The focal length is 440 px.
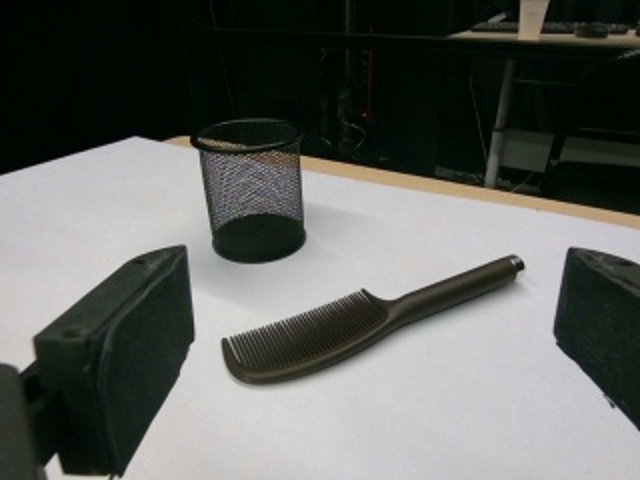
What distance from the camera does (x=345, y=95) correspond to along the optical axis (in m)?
2.006

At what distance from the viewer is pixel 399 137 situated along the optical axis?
1996 mm

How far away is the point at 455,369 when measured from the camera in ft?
0.822

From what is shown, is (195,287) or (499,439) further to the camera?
(195,287)

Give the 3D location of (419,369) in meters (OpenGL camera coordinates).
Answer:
(0.058, -0.075, -0.252)

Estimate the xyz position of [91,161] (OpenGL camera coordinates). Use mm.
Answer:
(-311, 108, -600)

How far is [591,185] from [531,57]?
339 millimetres

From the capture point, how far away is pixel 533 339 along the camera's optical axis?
10.62 inches

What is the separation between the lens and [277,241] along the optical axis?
359 mm

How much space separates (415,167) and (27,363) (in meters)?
1.809

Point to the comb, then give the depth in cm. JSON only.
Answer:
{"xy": [363, 319], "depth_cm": 28.0}

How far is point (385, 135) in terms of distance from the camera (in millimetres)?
2117

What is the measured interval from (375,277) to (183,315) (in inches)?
10.08

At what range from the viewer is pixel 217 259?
370 millimetres

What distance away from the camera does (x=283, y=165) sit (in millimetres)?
332

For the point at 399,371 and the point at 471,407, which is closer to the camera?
the point at 471,407

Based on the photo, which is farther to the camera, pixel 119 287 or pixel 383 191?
pixel 383 191

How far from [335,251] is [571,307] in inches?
11.41

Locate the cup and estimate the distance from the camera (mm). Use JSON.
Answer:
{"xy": [251, 189], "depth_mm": 330}
